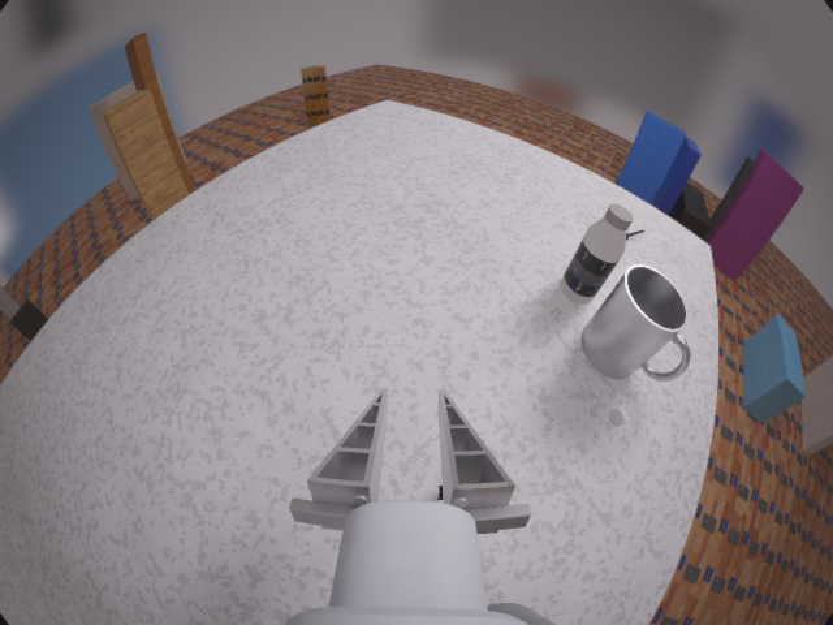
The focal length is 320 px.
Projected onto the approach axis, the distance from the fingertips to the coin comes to 71mm.
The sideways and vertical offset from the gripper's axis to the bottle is 196mm right and 62mm up.
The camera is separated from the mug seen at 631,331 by 251mm.
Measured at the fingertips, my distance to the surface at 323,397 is 139mm.
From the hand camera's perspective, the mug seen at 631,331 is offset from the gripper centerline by 6mm up.
